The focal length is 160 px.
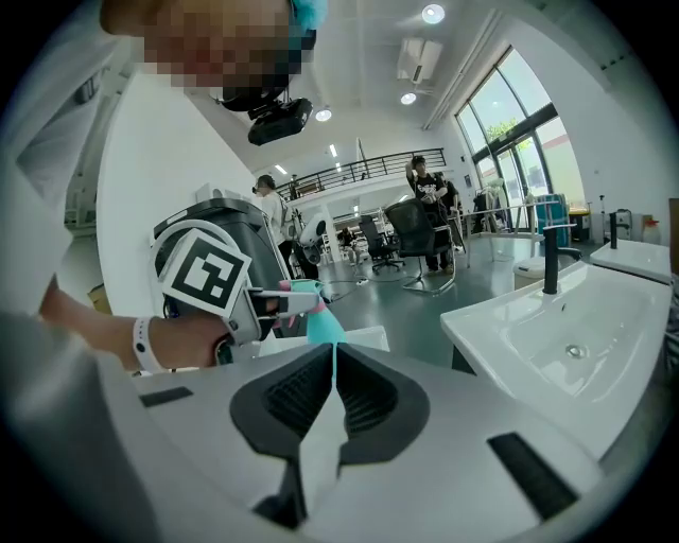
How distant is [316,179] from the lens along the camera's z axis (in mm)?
5289

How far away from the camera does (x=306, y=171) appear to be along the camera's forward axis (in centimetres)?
519.9

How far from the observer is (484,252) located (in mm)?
2202

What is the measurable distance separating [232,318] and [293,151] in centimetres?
614.3

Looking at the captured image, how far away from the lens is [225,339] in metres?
0.135

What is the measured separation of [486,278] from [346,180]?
5181 mm

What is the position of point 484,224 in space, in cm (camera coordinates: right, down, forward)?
(399.6, -120.5, 345.8)

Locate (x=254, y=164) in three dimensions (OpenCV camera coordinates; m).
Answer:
(-2.957, -3.579, 4.627)

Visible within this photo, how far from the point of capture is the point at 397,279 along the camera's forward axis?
2.206 m

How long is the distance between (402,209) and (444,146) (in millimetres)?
5370

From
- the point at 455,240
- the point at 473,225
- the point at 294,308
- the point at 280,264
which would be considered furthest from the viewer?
the point at 473,225

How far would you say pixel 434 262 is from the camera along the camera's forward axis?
1.996m

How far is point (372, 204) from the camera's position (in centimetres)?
553.2

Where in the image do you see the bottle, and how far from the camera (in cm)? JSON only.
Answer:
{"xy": [321, 322], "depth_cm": 26.7}

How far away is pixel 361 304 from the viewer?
5.638 ft

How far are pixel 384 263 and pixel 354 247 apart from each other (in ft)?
4.805

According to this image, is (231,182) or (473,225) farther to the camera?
(473,225)
